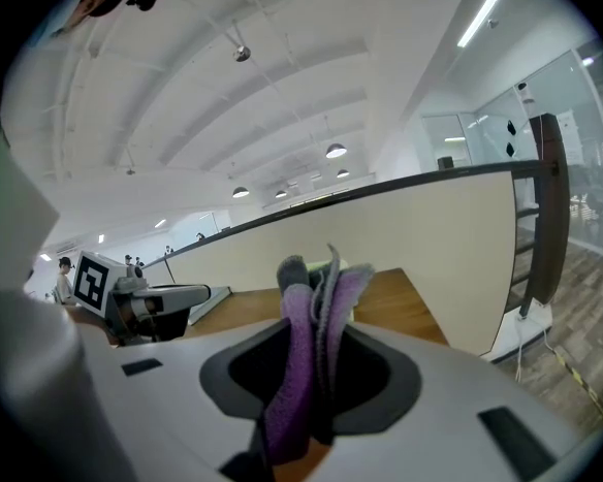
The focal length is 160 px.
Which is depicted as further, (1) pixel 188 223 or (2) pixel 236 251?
(1) pixel 188 223

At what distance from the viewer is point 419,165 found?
2.214 m

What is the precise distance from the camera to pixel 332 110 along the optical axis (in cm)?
329.9

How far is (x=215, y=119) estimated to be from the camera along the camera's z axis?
2.777 m

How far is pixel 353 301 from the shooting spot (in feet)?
0.274

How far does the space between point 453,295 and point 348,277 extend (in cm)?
63.2

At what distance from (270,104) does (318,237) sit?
390.9 centimetres

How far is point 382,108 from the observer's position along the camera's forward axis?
2.366m

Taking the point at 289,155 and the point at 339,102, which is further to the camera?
the point at 289,155

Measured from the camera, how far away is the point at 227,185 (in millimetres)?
5256

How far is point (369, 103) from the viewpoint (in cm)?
301.8

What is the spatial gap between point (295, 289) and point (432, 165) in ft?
11.277

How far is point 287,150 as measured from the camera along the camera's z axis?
4.681 meters

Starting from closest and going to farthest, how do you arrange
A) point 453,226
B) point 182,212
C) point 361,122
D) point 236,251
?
point 453,226 < point 236,251 < point 361,122 < point 182,212

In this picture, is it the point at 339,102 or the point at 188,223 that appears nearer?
the point at 339,102

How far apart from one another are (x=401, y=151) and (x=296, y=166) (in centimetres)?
398.7

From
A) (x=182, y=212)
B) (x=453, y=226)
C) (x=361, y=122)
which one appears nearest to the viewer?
(x=453, y=226)

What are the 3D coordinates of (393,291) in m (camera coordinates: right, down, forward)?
(0.240, 0.133, 0.355)

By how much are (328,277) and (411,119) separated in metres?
3.629

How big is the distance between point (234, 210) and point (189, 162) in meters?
2.701

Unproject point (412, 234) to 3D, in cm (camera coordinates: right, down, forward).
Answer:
(34.7, -2.0, 41.9)

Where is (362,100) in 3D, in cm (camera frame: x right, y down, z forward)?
(147.8, -358.2, 296.3)

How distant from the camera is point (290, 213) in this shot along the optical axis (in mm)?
537
